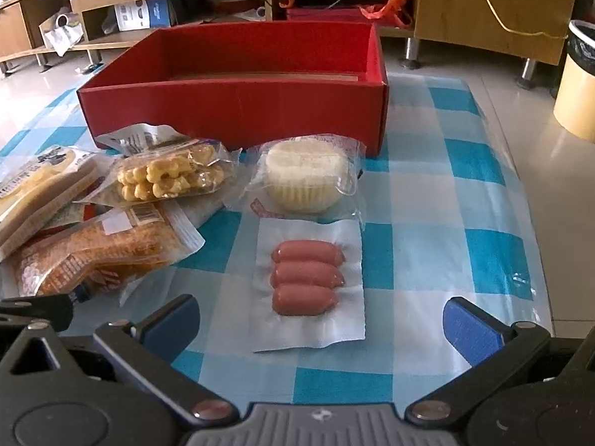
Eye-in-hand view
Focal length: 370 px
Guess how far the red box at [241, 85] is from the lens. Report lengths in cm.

I'd estimate 27.5 centimeters.

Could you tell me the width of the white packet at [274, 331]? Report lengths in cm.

Looks like 6.9 centimeters.

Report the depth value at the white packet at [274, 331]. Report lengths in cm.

About 20.9 centimeters from the camera.

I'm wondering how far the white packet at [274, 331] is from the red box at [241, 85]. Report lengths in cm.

It's about 18.4 centimeters.

